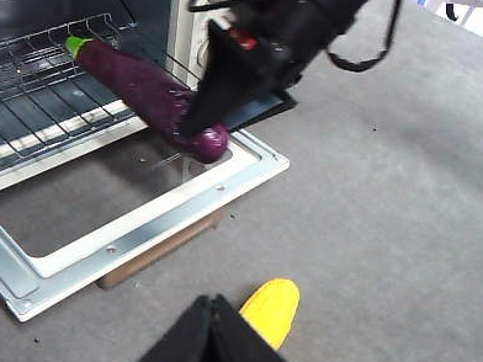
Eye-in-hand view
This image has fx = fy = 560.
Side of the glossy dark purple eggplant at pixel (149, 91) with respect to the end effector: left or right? left
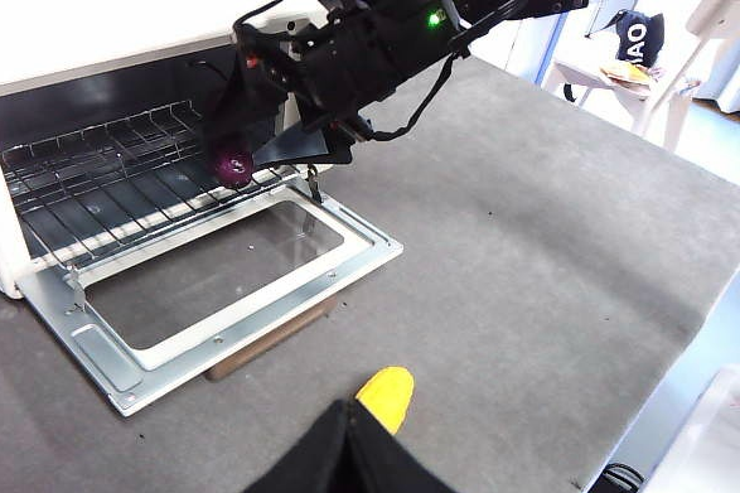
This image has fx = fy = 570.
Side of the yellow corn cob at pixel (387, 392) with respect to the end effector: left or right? right
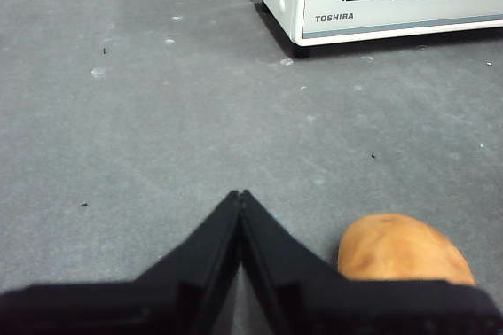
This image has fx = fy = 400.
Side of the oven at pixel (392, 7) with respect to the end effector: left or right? right
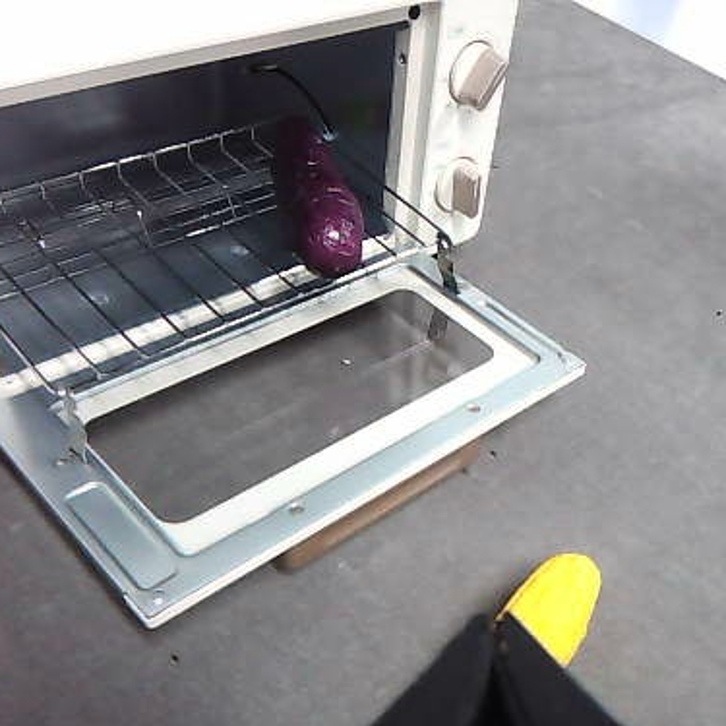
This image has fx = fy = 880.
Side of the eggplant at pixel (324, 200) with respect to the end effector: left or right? left
